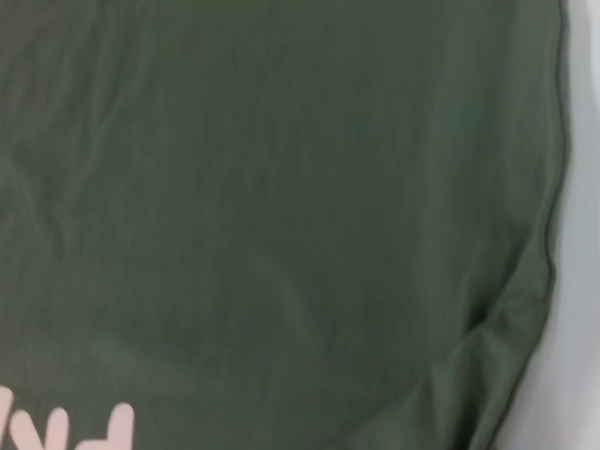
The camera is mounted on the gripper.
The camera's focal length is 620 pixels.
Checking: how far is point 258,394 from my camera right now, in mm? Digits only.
248
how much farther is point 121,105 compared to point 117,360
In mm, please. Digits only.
62
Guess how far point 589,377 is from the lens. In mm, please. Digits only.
201
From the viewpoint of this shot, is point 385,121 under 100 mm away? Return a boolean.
false
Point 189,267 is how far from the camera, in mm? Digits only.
286
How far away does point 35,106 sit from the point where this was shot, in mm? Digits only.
379
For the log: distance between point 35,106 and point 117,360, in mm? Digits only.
179
